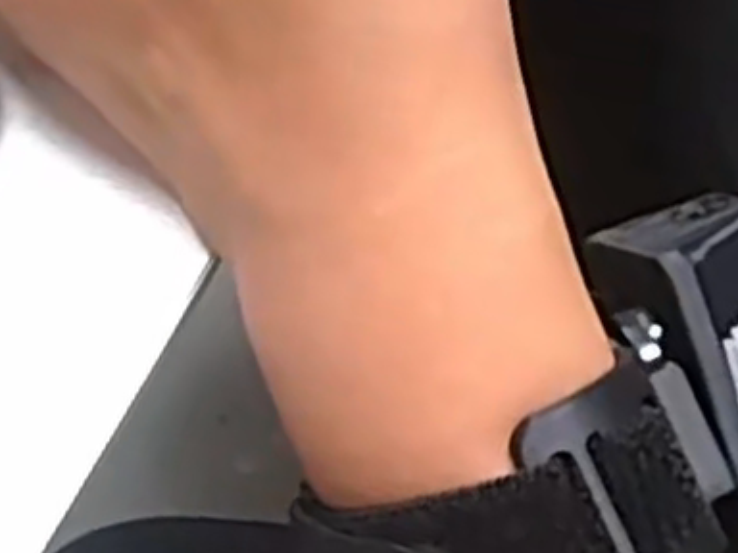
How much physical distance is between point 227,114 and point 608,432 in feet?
0.263

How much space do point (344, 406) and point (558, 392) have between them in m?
0.034

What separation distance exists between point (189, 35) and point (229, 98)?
1.2cm

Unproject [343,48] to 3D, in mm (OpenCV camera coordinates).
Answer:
(-4, -36, 210)

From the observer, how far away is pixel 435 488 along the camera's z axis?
213 millimetres

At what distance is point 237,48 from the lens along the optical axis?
0.216 metres

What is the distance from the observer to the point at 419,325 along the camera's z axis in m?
0.212

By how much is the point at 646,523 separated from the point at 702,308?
48 millimetres

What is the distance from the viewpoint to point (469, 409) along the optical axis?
213mm

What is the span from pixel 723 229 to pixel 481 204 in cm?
6.1

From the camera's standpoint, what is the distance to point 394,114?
0.210m

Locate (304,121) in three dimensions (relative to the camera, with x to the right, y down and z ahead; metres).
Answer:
(-0.010, -0.025, 0.215)

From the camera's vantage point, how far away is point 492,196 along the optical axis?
215 millimetres

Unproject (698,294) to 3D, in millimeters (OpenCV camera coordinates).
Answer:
(59, 3, 245)

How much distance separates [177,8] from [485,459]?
0.287 feet

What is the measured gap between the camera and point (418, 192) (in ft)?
0.692

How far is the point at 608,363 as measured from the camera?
0.223m

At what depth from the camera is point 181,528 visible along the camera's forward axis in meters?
0.508
